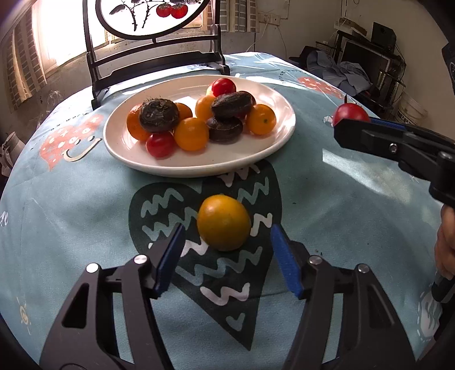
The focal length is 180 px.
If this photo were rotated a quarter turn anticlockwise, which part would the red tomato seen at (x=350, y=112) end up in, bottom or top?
Top
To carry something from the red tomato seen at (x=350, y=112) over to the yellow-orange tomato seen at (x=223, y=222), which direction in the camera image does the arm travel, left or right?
Left
